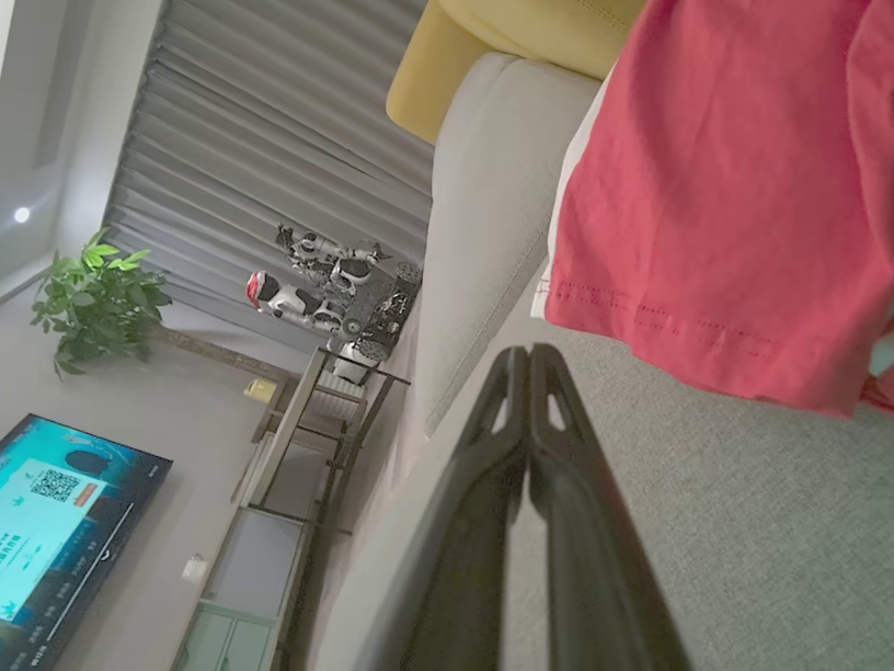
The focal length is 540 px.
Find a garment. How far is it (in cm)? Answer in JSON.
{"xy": [875, 113], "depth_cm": 12.9}
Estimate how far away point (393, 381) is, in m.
2.742
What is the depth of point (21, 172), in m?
3.185
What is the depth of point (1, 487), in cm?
229.4
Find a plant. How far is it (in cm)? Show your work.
Location: (101, 296)
Opposite edges: (76, 258), (125, 356)
Size in the image = sqrt((125 - 76)^2 + (356 - 258)^2) = 110 px
Real size ≈ 66.1 cm
Depth = focal length * real size / size in the image = 540 * 66.1 / 110 = 324.5 cm
